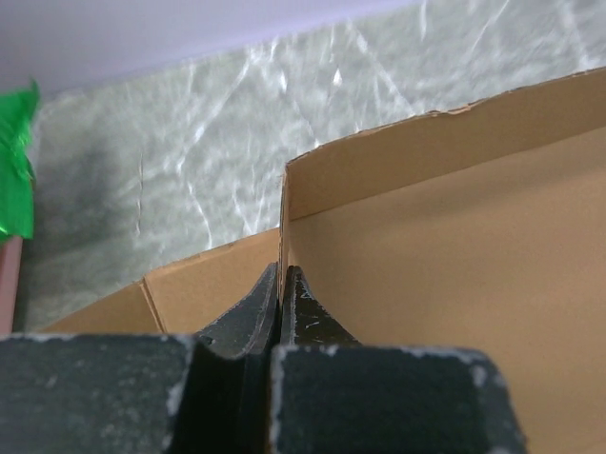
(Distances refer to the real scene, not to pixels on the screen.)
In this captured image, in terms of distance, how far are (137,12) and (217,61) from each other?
95 mm

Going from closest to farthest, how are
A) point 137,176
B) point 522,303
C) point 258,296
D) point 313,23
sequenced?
point 258,296 < point 522,303 < point 137,176 < point 313,23

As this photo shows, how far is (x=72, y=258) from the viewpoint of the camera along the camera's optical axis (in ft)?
1.14

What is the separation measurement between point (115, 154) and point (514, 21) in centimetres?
45.3

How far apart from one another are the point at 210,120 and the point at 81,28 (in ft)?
0.58

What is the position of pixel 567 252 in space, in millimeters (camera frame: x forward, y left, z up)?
(183, -131, -13)

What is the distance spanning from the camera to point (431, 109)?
36.4cm

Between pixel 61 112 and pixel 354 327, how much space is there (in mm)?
453

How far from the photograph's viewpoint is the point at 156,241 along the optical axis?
13.46 inches

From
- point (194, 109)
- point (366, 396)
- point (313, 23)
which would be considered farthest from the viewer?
point (313, 23)

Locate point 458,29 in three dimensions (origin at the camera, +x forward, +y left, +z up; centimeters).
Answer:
(40.7, -17.1, 21.6)

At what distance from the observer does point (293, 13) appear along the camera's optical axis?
0.44m

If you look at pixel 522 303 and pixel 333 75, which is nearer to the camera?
pixel 522 303

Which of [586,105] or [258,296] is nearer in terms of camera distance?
[258,296]

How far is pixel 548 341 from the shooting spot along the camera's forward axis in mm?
173

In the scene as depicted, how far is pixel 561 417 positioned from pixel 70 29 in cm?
53.4

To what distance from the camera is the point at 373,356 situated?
33 millimetres

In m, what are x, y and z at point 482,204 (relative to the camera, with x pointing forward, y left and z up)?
(0.189, -0.091, 0.012)

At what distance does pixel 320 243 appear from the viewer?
18.5 centimetres

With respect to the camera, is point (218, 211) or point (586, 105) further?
point (218, 211)

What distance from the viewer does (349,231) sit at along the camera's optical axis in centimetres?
18.6

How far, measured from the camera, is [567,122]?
0.622ft
